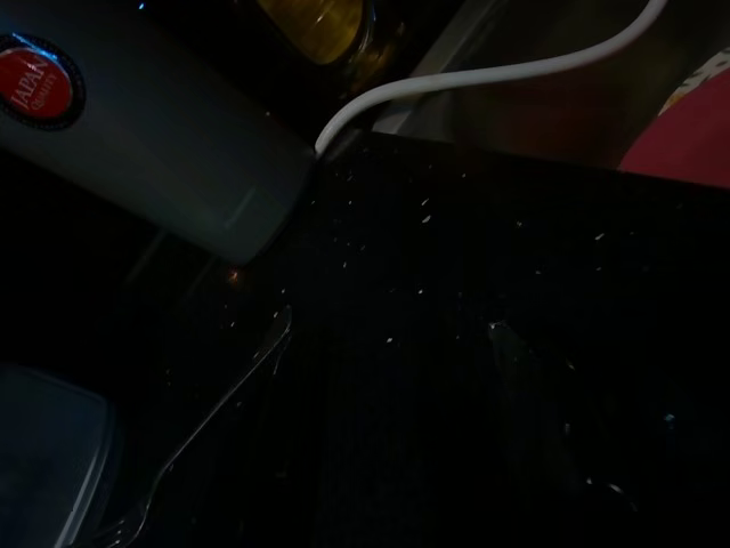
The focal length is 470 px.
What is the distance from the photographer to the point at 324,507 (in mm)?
118

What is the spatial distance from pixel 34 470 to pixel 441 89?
378mm

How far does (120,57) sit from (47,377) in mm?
250

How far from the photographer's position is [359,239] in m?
0.208

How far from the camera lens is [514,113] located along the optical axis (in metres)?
0.347

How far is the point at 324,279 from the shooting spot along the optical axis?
20.8cm

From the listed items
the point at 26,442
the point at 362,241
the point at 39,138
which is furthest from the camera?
the point at 26,442

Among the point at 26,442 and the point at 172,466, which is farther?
the point at 26,442

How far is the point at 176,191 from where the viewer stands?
29.2 centimetres

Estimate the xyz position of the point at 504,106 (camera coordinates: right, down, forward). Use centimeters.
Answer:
(10.1, -12.2, 34.2)

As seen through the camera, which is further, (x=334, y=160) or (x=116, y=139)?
(x=334, y=160)

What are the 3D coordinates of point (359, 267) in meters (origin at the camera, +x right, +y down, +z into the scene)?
(-0.004, -0.001, 0.192)

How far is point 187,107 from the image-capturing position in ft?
0.922

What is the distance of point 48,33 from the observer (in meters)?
0.238

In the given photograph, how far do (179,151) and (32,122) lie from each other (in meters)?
0.075

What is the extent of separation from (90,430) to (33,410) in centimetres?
4.3

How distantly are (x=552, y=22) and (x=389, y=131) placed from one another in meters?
0.148

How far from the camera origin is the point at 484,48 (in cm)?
34.5

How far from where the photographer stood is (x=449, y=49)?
1.144 feet

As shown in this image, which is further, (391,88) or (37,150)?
(391,88)

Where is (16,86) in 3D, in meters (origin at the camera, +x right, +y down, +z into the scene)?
(-0.184, -0.097, 0.241)

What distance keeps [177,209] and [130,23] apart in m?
0.109

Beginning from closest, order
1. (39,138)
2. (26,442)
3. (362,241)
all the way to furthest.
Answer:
1. (362,241)
2. (39,138)
3. (26,442)
